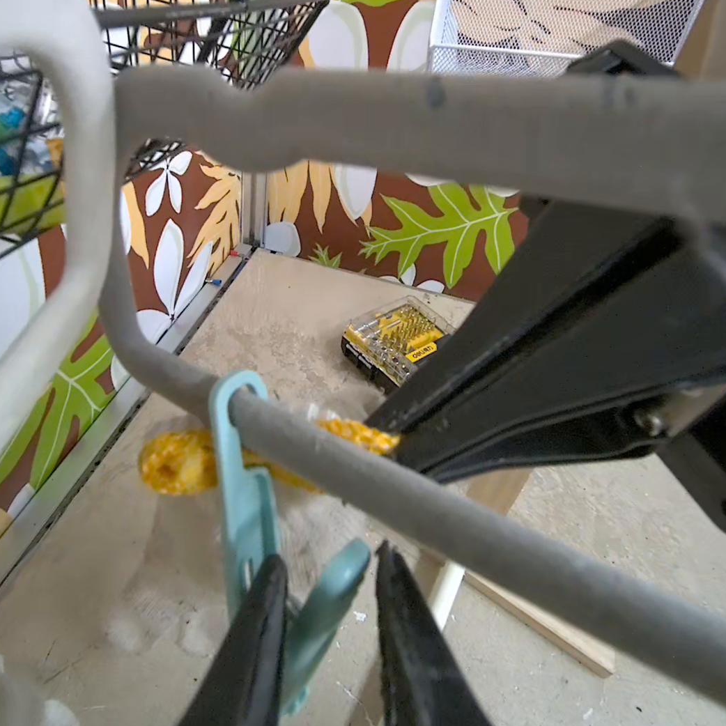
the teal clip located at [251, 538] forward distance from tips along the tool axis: 7 millimeters
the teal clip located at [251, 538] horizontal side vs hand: left
